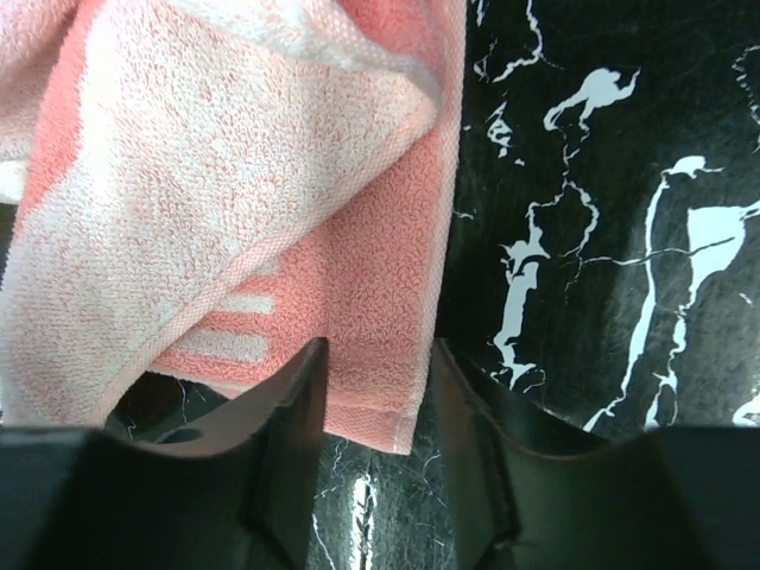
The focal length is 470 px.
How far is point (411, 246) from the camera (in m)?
0.141
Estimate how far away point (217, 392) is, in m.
0.171
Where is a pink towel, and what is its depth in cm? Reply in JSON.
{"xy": [239, 187], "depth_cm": 13.4}
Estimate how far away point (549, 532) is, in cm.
5.3
